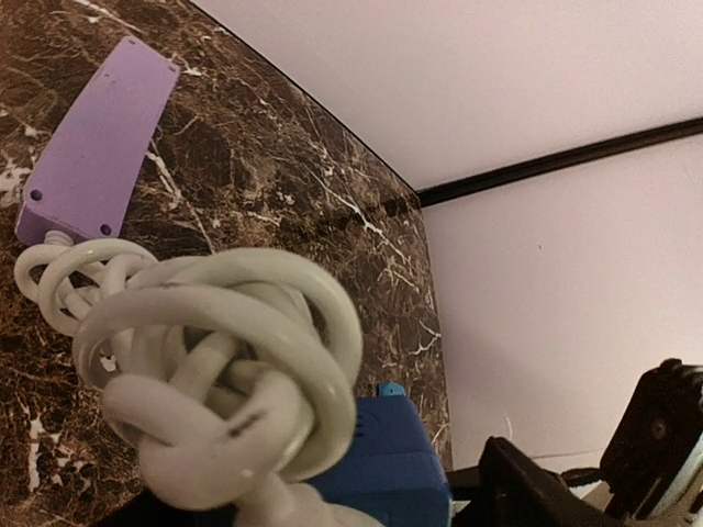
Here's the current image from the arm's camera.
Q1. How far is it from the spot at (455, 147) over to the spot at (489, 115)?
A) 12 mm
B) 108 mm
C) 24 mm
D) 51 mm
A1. B)

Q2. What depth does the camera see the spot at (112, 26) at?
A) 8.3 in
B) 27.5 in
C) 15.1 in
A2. A)

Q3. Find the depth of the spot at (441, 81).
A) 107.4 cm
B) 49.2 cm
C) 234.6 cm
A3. B)

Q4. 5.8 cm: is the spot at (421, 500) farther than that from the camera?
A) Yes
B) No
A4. A)

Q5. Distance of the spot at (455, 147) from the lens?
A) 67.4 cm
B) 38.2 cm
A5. A)

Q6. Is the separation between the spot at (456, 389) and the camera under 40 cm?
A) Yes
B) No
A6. B)

